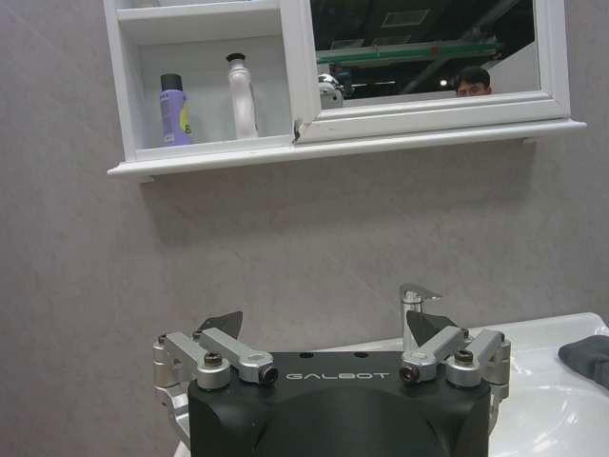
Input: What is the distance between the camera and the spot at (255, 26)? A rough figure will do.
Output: The estimated depth of the spot at (255, 26) from the camera is 653mm.
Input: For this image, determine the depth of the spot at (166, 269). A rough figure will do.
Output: The spot at (166, 269) lies at roughly 709mm from the camera.
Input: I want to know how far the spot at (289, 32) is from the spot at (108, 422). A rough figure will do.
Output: The 3D distance between the spot at (289, 32) and the spot at (108, 422) comes to 784mm.
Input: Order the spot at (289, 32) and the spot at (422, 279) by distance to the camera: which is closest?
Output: Measured from the camera, the closer of the spot at (289, 32) and the spot at (422, 279) is the spot at (289, 32).
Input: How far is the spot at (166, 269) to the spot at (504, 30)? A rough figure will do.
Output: The Euclidean distance from the spot at (166, 269) to the spot at (504, 30) measures 746mm.
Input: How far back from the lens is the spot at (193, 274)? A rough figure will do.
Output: Looking through the camera, the spot at (193, 274) is about 714mm away.
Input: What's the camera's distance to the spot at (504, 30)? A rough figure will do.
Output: The spot at (504, 30) is at a depth of 649mm.
